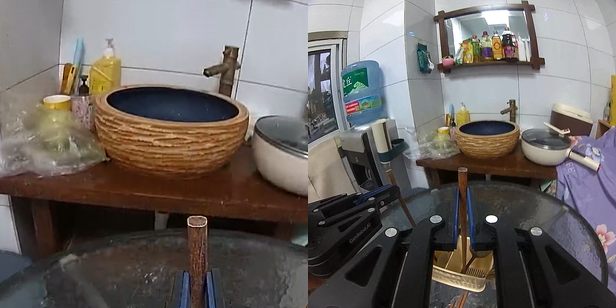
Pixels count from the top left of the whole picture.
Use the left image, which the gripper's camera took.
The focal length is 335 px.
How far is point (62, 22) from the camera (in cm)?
90.8
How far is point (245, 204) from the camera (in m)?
0.716
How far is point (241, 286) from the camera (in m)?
0.503
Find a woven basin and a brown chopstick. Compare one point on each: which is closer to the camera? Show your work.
Woven basin: pixel (170, 131), depth ≈ 66.4 cm
Brown chopstick: pixel (198, 256), depth ≈ 12.2 cm
Comparison: 12.2 < 66.4
Closer: brown chopstick
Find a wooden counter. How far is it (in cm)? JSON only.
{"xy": [162, 196], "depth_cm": 69.5}
